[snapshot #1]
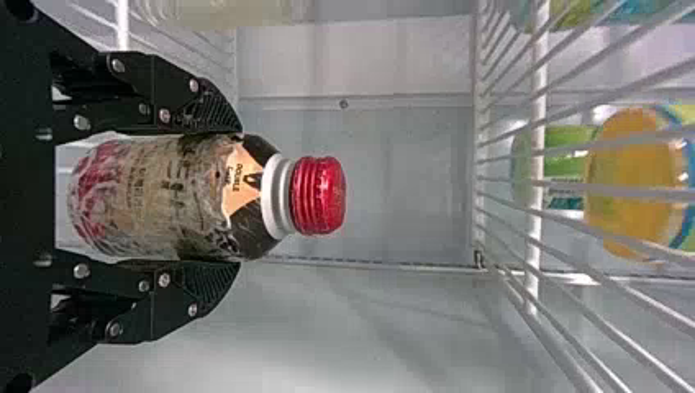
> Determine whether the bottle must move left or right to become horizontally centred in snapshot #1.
right
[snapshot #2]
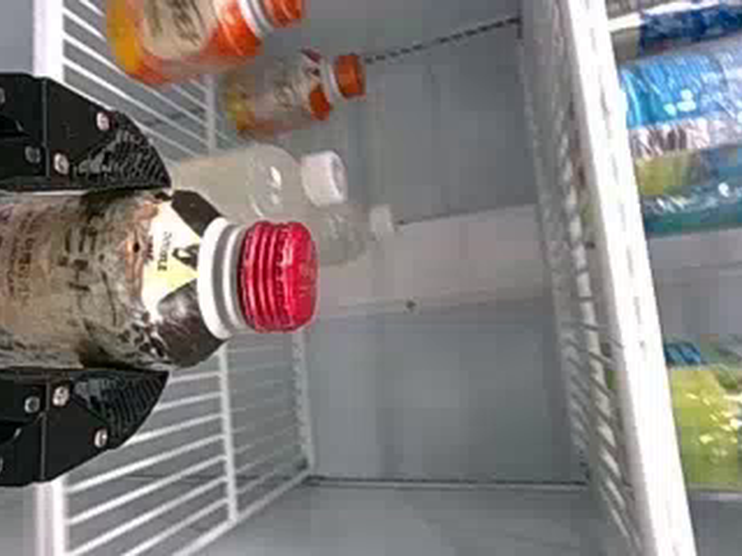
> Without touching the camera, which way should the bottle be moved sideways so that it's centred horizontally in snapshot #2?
right
